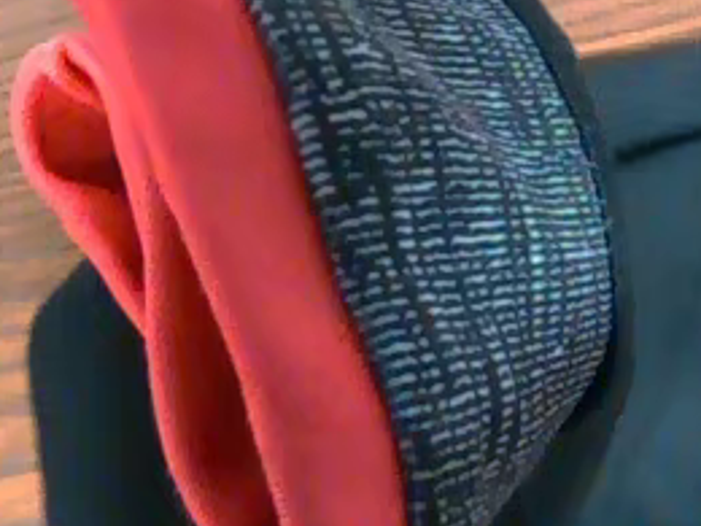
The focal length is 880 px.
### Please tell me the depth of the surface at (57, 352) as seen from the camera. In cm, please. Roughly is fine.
About 24 cm

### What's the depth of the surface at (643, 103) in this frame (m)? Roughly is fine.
About 0.26 m

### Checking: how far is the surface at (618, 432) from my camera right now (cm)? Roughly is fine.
About 24 cm

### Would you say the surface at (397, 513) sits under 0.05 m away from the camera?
No

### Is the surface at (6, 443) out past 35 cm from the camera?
No

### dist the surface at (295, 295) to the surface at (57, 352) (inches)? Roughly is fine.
About 7 in

